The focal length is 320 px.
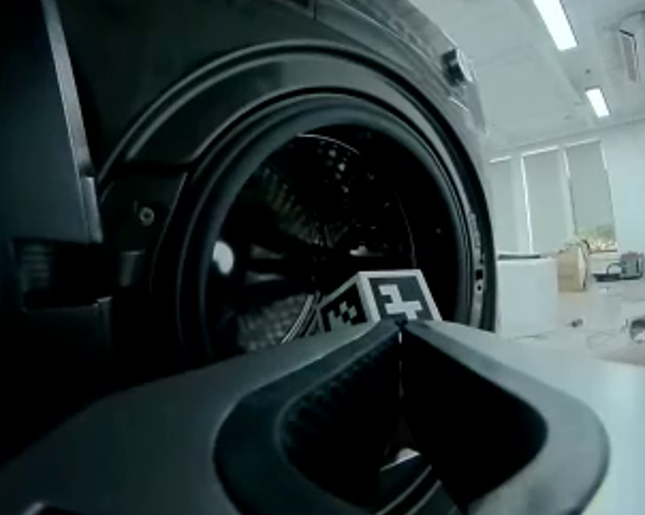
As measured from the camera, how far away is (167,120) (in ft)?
0.631

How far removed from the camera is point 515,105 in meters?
3.865

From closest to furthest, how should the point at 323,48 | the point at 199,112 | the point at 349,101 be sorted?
the point at 199,112 → the point at 323,48 → the point at 349,101

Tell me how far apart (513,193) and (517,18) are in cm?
339.3

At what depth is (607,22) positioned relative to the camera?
5.781ft

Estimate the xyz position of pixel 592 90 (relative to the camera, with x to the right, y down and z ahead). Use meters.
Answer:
(3.208, -1.850, 2.621)

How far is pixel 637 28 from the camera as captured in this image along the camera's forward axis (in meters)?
1.554

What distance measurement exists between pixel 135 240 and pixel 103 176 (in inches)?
1.64

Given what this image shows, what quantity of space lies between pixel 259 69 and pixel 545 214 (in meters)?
5.545

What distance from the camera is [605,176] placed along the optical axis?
145.02 inches

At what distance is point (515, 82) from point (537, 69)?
0.384 m

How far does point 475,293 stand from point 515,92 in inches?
176.04

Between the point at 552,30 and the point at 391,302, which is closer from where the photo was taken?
the point at 391,302

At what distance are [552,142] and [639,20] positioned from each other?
110.94 inches

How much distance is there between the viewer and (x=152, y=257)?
0.200 m

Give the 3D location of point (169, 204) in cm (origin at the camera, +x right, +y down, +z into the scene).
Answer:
(-9.9, -3.0, 20.5)

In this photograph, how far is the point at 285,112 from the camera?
247 millimetres

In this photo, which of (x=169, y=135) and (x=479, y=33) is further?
(x=479, y=33)

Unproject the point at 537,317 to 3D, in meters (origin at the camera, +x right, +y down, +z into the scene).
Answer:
(2.045, 0.697, 2.796)

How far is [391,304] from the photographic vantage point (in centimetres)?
26.7

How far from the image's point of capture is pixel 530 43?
2.321m

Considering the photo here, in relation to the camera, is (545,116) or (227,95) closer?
(227,95)

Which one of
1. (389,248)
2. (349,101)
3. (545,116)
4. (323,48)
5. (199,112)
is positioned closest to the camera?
(199,112)
